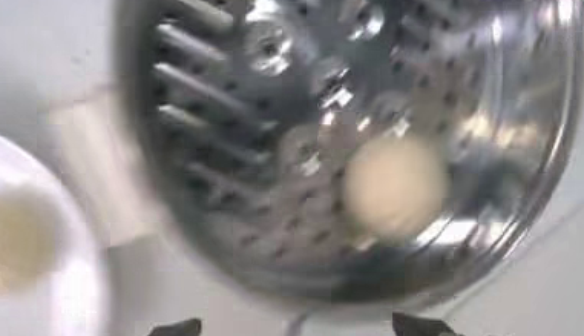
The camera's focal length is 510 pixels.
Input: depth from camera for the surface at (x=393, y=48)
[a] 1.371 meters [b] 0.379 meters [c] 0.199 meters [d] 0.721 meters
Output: [b] 0.379 meters
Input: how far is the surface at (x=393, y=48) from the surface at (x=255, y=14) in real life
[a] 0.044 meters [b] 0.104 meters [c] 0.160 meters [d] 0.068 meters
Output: [b] 0.104 meters
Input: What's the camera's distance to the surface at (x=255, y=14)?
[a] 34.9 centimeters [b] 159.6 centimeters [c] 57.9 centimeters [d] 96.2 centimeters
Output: [a] 34.9 centimeters
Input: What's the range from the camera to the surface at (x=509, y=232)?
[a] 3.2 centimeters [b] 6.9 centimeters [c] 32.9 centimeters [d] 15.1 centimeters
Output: [c] 32.9 centimeters
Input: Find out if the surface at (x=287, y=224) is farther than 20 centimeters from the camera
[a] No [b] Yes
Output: [b] Yes
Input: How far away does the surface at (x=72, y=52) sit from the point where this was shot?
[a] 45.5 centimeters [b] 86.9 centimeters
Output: [a] 45.5 centimeters
